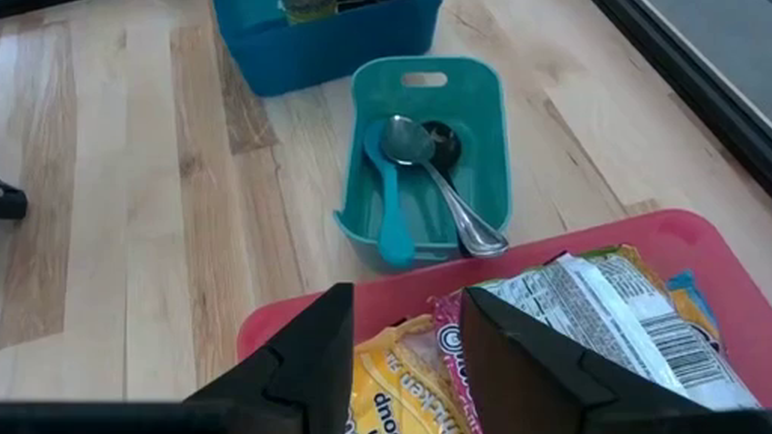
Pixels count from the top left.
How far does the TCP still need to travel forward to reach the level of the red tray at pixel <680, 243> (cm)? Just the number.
14.6
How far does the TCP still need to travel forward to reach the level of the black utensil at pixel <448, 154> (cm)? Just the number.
26.5
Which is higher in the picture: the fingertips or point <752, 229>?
point <752, 229>
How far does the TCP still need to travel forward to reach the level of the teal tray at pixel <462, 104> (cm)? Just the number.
28.7
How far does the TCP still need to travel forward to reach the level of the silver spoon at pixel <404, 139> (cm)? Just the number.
27.2
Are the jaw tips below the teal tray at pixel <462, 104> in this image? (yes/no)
yes
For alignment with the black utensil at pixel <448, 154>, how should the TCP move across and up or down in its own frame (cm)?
right: 5.2, down: 2.5
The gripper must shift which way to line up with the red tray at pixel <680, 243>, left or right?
right
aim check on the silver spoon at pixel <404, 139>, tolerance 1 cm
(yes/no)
no
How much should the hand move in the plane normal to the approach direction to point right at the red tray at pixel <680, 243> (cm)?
right: 16.0, down: 4.7
